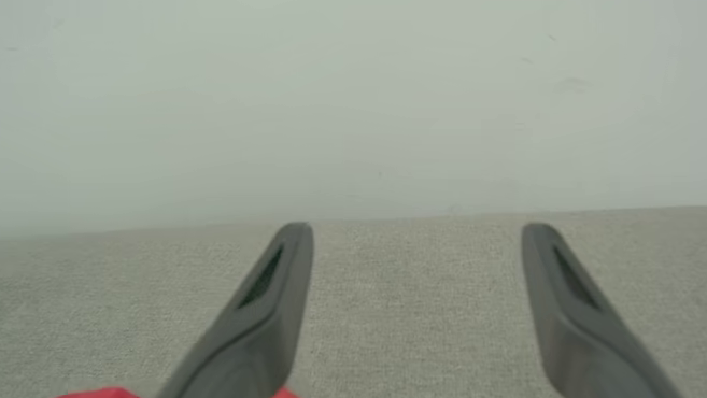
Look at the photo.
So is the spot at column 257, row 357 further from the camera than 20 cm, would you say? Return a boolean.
False
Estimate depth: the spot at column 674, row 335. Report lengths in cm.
30.9 cm.
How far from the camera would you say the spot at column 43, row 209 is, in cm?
76.2 cm.
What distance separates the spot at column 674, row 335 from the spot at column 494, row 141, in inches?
13.7 in.
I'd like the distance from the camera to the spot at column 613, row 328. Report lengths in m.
0.075 m.
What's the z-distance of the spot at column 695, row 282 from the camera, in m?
0.351 m.
